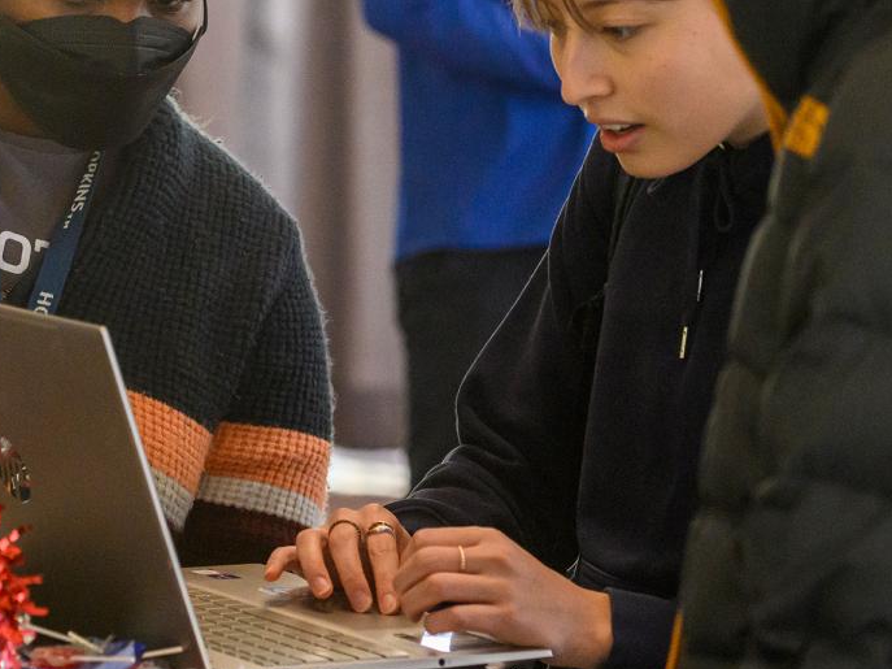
distance from camera to the blue lanyard at (55, 250) = 2.09m
farther object (the black face mask at (88, 72) | the silver laptop at (94, 492)) = the black face mask
range the black face mask at (88, 72) to the silver laptop at (94, 492) = 0.39m
